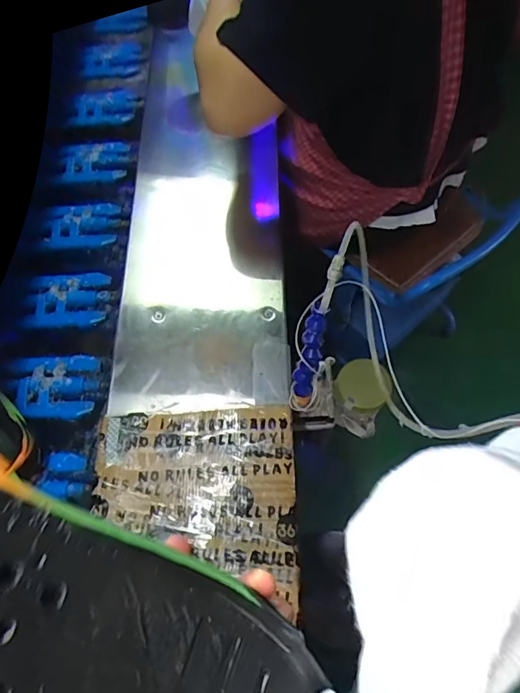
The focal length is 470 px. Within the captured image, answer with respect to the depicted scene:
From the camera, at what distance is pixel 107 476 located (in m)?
0.57

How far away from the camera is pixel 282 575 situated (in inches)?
20.68

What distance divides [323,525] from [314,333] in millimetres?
900

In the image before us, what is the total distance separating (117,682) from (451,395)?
154.3cm

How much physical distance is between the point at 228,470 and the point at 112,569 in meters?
0.40

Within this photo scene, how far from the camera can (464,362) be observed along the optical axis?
1.51 m

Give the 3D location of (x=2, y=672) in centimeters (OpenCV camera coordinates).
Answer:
(-8.4, 10.6, 15.4)

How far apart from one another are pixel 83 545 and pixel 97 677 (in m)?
0.05

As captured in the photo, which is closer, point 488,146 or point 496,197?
point 488,146

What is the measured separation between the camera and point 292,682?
8.42 inches

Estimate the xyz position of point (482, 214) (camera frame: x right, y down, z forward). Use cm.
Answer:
(51.3, -30.6, 109.1)

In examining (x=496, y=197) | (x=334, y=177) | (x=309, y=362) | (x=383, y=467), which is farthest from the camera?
(x=383, y=467)

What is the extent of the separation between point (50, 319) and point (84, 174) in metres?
0.29

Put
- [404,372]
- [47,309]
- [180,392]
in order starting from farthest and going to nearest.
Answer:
[404,372] > [47,309] > [180,392]

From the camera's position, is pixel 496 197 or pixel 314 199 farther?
pixel 496 197

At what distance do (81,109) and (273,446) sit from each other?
74.4cm

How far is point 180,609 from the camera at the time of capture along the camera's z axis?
20.4 centimetres

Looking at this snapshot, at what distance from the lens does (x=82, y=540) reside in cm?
18.1

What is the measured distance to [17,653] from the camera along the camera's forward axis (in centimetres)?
15.9

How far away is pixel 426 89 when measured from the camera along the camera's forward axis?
0.70 m

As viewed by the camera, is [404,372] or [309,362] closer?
[309,362]

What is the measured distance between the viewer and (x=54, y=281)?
74.3 cm

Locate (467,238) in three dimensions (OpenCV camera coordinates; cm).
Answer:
(46.0, -23.8, 104.4)
